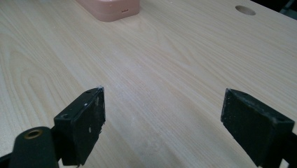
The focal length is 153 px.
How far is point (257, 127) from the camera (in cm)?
7.0
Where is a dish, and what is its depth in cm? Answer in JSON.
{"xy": [111, 8], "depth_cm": 23.8}
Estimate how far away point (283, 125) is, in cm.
6.2
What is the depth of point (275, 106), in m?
0.182
